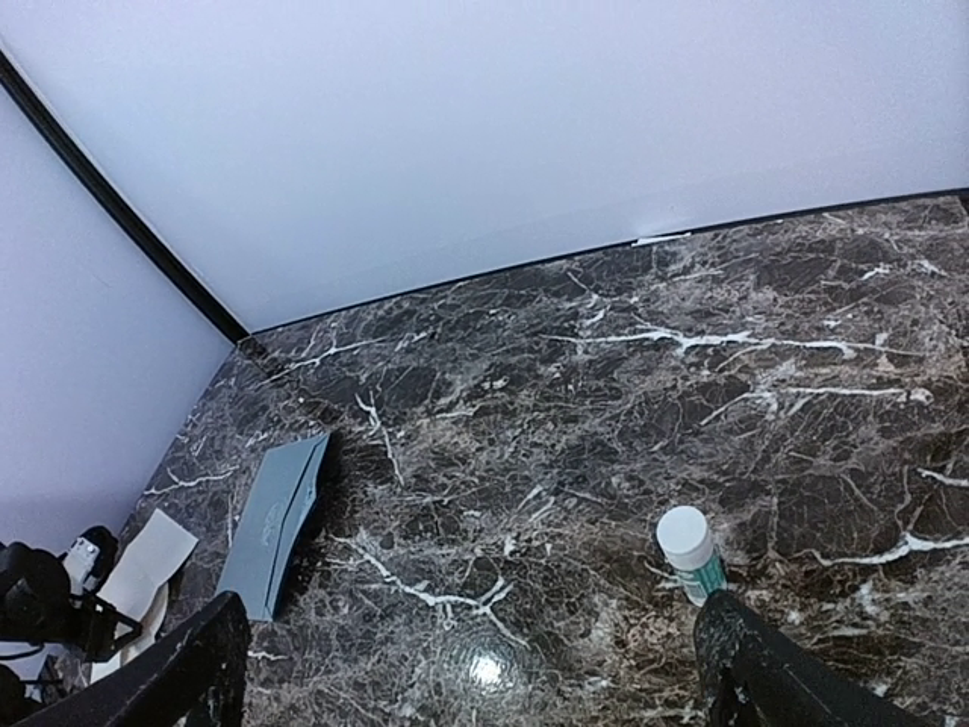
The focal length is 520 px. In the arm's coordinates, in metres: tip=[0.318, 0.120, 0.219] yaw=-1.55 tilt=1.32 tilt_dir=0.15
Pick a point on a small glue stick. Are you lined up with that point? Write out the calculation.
Small glue stick: pixel (685, 536)
Where the gripper would land if it went straight down: (661, 725)
Offset right in the picture ≈ 0.038 m
Offset up in the picture ≈ 0.068 m
Picture right, in the arm's axes = (cos(yaw), sin(yaw)) = (cos(-1.55), sin(-1.55)) = (0.021, -1.000)
Picture up, in the arm's axes = (-sin(yaw), cos(yaw)) = (1.000, 0.021)
Move = offset right × picture right + offset up × picture up = 0.038 × (0.021, -1.000) + 0.068 × (1.000, 0.021) = (0.069, -0.037) m
Target = tip + move = (0.318, 0.120) + (0.069, -0.037) = (0.387, 0.083) m
Length of the move = √(0.069² + (-0.037)²) = 0.078 m
Lined up (within 0.02 m)? 0.078 ≥ 0.02, so no
